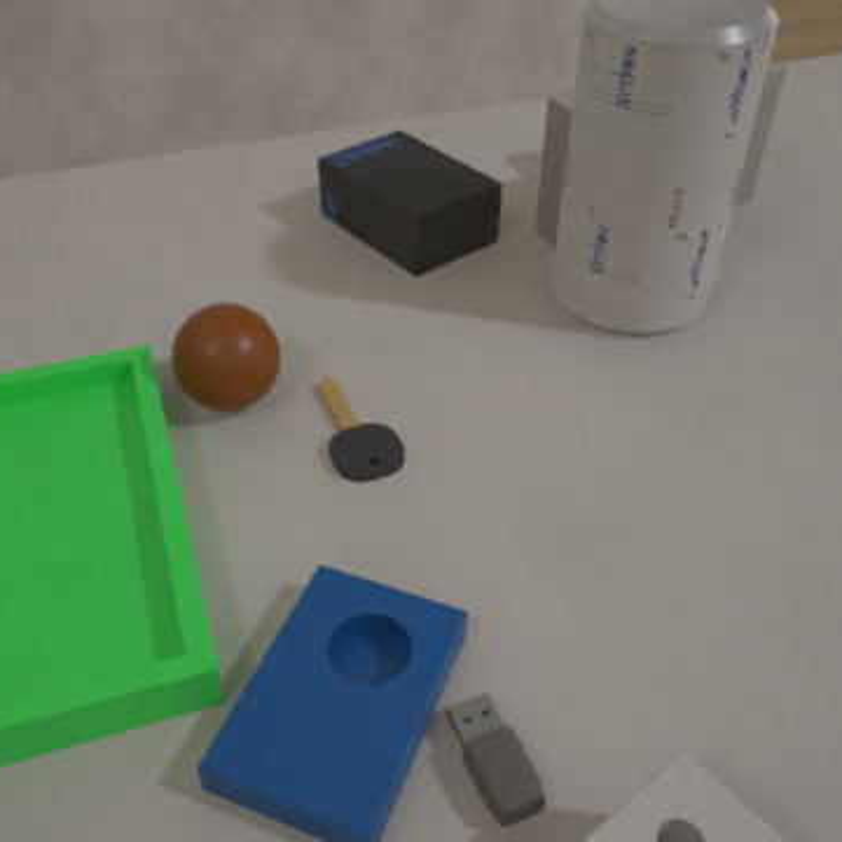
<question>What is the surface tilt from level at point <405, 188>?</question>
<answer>0 deg</answer>
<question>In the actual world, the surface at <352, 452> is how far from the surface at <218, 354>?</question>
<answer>6 centimeters</answer>
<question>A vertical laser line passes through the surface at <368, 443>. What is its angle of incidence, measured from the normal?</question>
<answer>0 deg</answer>
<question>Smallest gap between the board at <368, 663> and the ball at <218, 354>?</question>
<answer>8 centimeters</answer>
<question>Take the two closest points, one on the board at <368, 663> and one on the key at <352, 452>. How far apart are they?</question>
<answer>5 centimeters</answer>
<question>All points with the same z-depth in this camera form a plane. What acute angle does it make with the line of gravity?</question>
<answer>41 deg</answer>
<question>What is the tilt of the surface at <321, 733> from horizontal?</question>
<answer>0 deg</answer>
